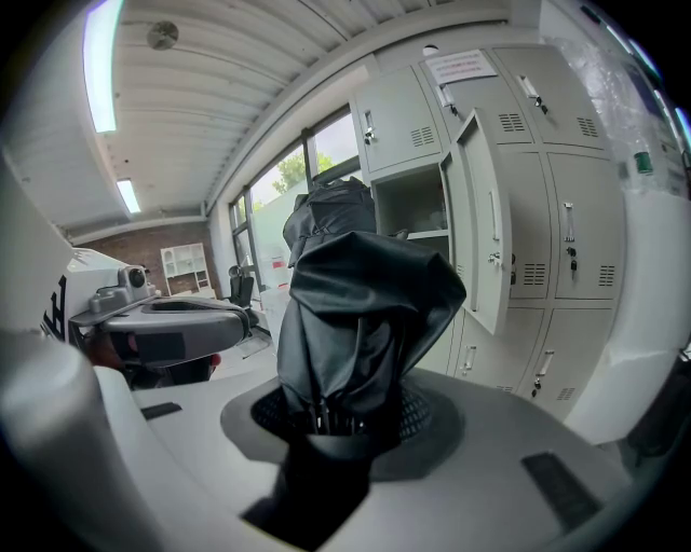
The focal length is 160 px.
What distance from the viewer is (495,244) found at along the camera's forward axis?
0.239 m

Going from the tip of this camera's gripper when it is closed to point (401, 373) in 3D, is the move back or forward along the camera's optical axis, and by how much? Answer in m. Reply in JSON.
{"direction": "back", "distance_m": 0.033}

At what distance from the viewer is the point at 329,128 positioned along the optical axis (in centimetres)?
140.6

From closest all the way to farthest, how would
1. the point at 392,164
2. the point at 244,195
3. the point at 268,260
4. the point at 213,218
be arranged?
the point at 392,164, the point at 268,260, the point at 244,195, the point at 213,218

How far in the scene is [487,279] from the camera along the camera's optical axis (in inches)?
10.88

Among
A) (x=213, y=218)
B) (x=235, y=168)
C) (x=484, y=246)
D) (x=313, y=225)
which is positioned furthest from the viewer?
(x=213, y=218)

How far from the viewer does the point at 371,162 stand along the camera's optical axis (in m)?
0.517

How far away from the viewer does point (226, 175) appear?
6.839ft

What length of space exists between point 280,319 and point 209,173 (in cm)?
290.9

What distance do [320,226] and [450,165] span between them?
468 millimetres

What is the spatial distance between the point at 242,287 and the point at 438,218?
2.436 m

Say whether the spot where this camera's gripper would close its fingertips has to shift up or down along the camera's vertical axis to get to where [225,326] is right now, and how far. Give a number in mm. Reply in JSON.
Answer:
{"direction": "up", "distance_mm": 21}

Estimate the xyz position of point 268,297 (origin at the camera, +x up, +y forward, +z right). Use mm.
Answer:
(-185, 1438, -727)

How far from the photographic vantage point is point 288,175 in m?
1.888

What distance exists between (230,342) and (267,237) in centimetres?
271.4

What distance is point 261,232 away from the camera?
251.2 cm

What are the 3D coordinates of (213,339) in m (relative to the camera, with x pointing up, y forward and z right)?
(-0.040, 0.084, -0.085)

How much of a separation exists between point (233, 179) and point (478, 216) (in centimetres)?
325.4

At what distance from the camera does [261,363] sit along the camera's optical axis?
1649 millimetres

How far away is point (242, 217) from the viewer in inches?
114.51

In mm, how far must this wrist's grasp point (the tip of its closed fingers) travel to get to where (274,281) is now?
1501

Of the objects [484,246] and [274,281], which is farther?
[274,281]

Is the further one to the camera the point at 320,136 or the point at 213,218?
the point at 213,218

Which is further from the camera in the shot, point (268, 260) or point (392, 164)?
point (268, 260)

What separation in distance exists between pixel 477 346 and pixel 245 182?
3600 mm

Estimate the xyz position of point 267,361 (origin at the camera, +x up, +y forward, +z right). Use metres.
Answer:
(-0.994, 1.684, -0.924)

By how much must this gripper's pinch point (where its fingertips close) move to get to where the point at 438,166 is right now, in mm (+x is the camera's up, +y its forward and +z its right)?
(402, 307, 299)
